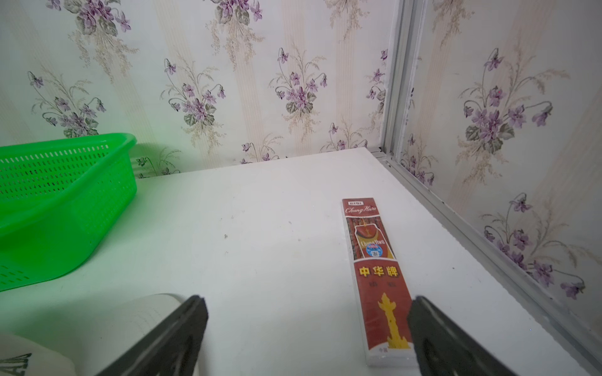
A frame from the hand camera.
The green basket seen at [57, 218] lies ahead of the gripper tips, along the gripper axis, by 126 mm.
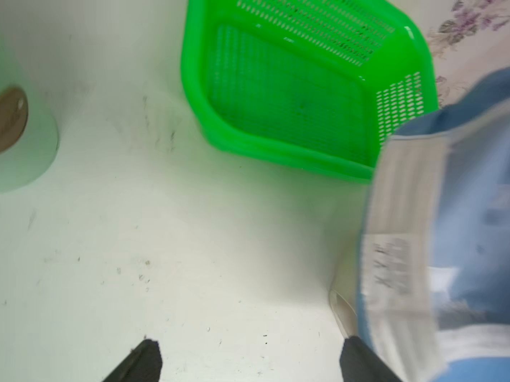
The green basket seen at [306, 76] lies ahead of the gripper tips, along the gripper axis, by 381 mm.
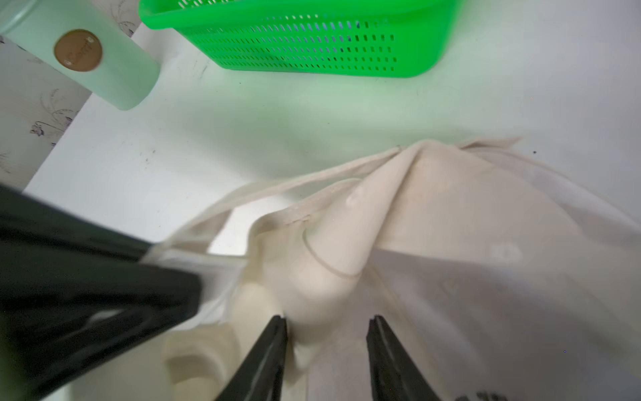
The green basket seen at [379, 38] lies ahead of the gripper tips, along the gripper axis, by 152 mm.
